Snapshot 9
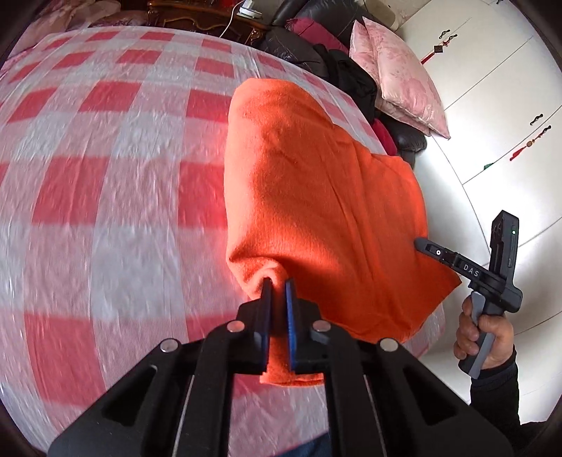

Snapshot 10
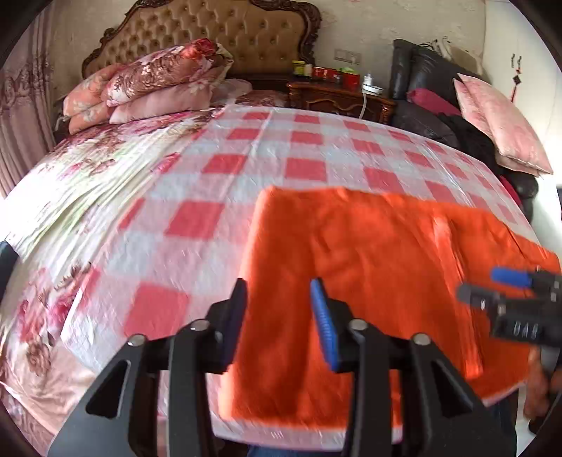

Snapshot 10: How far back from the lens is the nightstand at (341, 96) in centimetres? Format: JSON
{"answer_cm": 89.6}
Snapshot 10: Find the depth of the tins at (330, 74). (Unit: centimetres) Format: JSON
{"answer_cm": 98.7}
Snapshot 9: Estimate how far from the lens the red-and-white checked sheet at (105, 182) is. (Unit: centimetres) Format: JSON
{"answer_cm": 10.7}
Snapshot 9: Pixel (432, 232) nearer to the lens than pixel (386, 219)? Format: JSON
{"answer": false}
